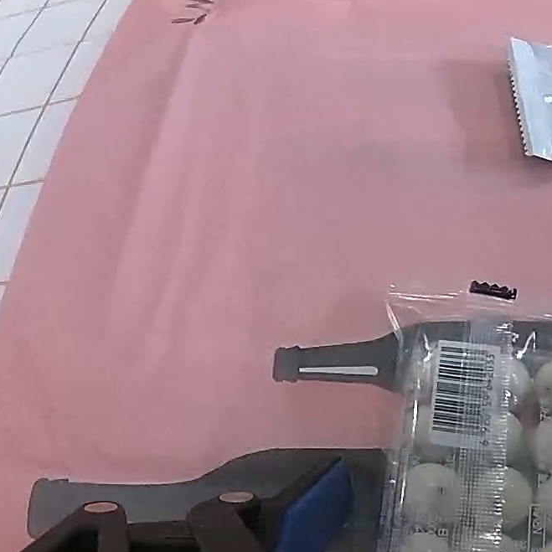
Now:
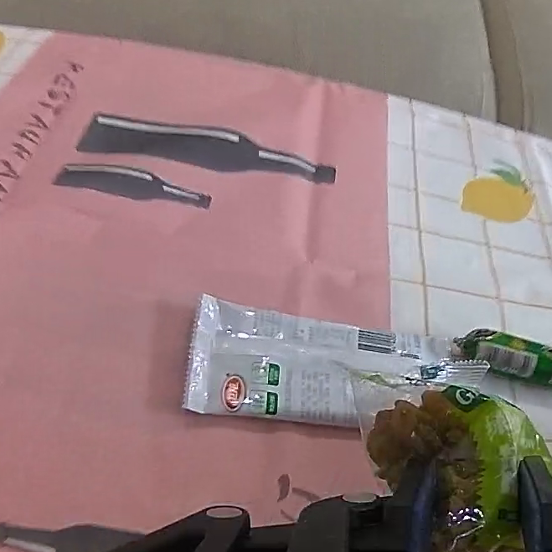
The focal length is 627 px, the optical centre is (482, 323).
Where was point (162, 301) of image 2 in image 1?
[457, 59]
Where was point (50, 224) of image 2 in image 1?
[282, 15]
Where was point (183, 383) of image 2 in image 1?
[519, 130]
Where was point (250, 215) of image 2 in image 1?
out of view
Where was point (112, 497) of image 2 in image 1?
[452, 281]
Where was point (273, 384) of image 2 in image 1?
out of view
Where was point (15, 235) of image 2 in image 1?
[239, 35]
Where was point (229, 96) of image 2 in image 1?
out of view
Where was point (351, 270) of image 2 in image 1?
out of view
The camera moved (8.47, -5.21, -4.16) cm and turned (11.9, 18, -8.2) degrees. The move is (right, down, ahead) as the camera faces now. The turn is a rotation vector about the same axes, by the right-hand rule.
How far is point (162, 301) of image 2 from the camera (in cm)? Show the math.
Match in image 1: (457, 59)
Lens distortion: too large to triangulate
Estimated depth ~ 28.6 cm
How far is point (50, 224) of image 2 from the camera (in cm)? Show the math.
Match in image 1: (282, 15)
Lens distortion: too large to triangulate
Estimated depth ~ 27.9 cm
